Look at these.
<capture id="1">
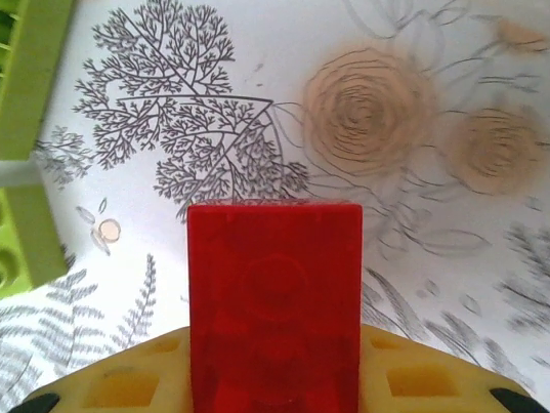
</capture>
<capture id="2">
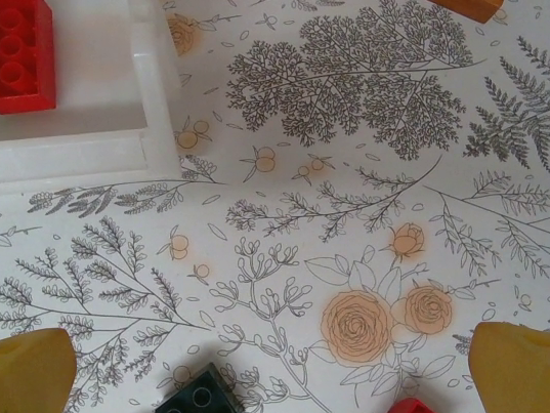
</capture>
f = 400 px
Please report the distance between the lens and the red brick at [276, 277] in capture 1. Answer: 6.6 cm
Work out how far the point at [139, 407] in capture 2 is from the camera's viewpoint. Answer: 20.9 cm
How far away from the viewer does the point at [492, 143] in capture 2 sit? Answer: 24.2 cm
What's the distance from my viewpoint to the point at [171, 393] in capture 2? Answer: 21.1 cm
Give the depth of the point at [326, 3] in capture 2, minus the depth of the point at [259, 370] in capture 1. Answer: 18.4 cm
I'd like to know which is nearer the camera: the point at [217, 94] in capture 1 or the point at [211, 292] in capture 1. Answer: the point at [211, 292] in capture 1
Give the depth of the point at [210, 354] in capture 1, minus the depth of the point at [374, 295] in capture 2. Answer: -15.7 cm
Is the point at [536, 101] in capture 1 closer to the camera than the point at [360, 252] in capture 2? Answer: yes
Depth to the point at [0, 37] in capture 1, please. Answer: 11.0 cm
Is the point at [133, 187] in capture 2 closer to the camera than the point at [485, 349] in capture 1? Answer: no
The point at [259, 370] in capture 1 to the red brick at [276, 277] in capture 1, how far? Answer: 1.6 cm
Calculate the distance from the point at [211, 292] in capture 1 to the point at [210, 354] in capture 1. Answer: 1.1 cm
